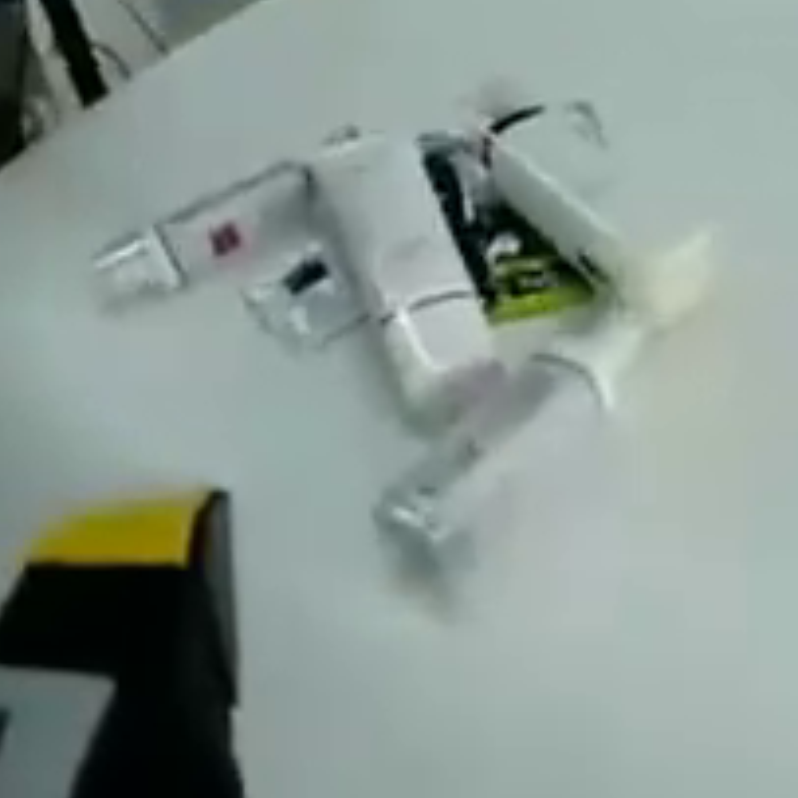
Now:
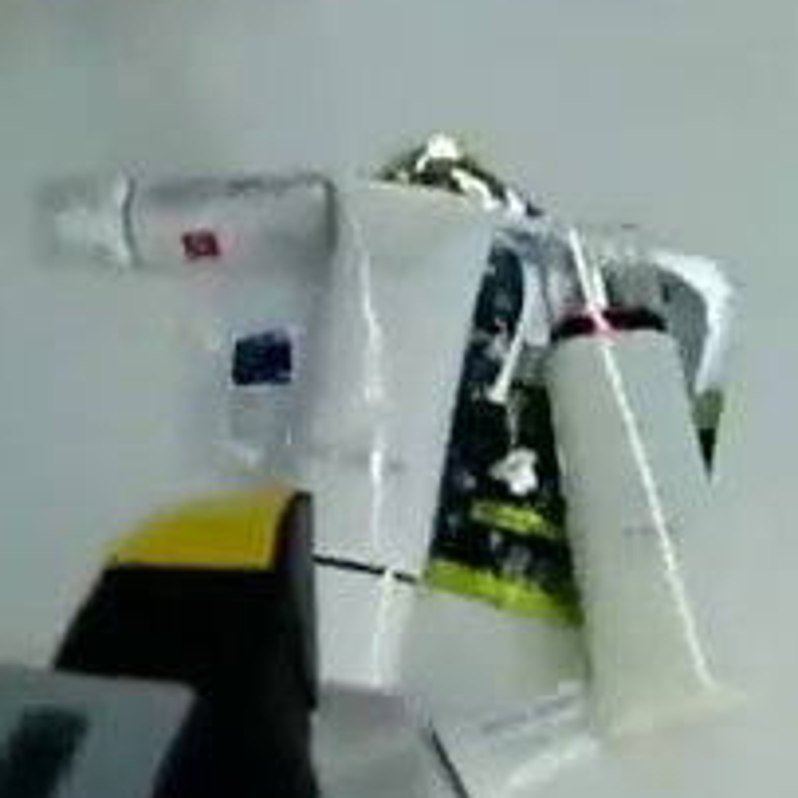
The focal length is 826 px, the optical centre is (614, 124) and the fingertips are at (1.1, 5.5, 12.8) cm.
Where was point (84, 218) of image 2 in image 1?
[132, 256]
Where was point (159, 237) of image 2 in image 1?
[193, 243]
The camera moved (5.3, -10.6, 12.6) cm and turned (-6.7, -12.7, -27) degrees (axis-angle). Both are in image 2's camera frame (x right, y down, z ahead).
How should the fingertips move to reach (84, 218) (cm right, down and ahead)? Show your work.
Same point in image 1: (132, 256)
Lens distortion: large, but it mostly cancels out here
Without the rotation = (132, 256) rotated by (6.7, 12.7, 27) degrees = (361, -17)
Disparity in x = 361 - 84 = 277 px
Pixels from centre = 361 - 614 = -253 px
Depth = (focal length * move right - pixels from centre * move ahead) / disparity = (826 * 5.3 - (-253) * 12.6) / 277 = (4377.8 - (-3187.8)) / 277 = 7565.6 / 277 = 27.3 cm
Right of the camera: about -20.7 cm
Down from the camera: about 3.7 cm
From the fingertips = (right, down, depth) - fingertips = (-20.7, 3.7, 27.3) - (1.1, 5.5, 12.8) = (-21.8, -1.8, 14.5) cm
Between the fingers? no
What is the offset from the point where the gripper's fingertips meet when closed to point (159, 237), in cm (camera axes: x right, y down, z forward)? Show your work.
Same point in image 1: (193, 243)
Lens distortion: large, but it mostly cancels out here
Without the rotation = (193, 243) rotated by (6.7, 12.7, 27) degrees = (411, -4)
Disparity in x = 411 - 159 = 252 px
Pixels from centre = 411 - 614 = -203 px
Depth = (focal length * move right - pixels from centre * move ahead) / disparity = (826 * 5.3 - (-203) * 12.6) / 252 = (4377.8 - (-2557.8)) / 252 = 6935.6 / 252 = 27.5 cm
Right of the camera: about -17.1 cm
Down from the camera: about 4.3 cm
From the fingertips = (right, down, depth) - fingertips = (-17.1, 4.3, 27.5) - (1.1, 5.5, 12.8) = (-18.2, -1.2, 14.7) cm
Between the fingers? no
